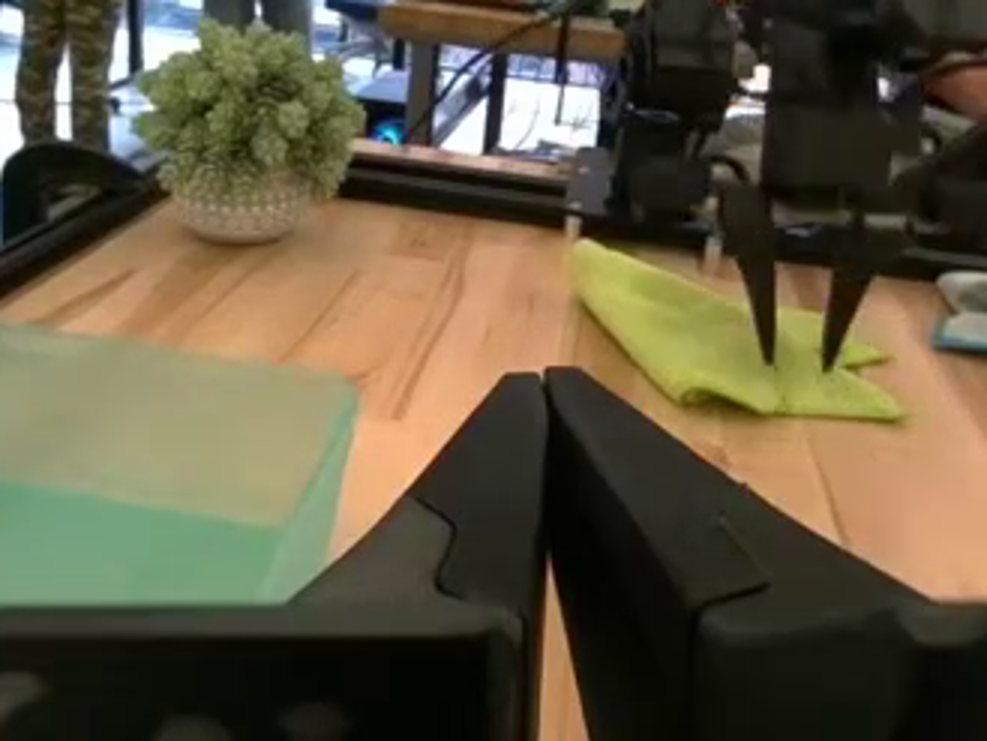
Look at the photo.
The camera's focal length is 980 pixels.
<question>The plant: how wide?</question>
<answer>135 mm</answer>
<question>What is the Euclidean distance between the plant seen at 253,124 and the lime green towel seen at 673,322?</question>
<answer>284 mm</answer>
